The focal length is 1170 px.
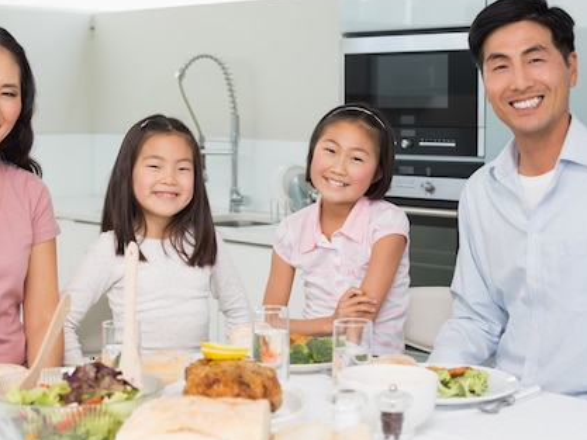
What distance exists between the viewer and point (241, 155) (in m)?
4.89

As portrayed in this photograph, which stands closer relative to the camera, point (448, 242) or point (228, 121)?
point (448, 242)

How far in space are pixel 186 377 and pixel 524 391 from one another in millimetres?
591

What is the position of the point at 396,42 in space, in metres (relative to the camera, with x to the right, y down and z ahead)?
(0.33, -0.57, 3.76)

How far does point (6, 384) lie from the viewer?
1.63 m

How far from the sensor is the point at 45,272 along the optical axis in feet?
8.39

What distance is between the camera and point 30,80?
254 centimetres

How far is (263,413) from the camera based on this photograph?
54.6 inches

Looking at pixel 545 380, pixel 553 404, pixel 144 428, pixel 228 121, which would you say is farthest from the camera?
pixel 228 121

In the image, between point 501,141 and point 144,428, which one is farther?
point 501,141

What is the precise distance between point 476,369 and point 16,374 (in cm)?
79

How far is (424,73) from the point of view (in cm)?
368

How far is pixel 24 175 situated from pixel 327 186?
71cm

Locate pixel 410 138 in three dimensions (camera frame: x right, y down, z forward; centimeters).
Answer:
(38, -26, 376)

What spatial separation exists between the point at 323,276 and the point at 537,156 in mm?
608

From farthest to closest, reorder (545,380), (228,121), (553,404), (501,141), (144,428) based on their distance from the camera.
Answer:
(228,121) > (501,141) > (545,380) > (553,404) > (144,428)

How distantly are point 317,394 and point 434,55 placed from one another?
75.8 inches

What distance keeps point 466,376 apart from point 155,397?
580 millimetres

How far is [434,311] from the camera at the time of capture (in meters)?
2.75

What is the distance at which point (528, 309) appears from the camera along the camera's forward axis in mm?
2438

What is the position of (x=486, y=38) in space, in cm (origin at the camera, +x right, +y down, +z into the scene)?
(41, -39, 251)

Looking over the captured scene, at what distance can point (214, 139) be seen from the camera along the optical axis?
5.00 meters

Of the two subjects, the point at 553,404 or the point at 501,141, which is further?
the point at 501,141
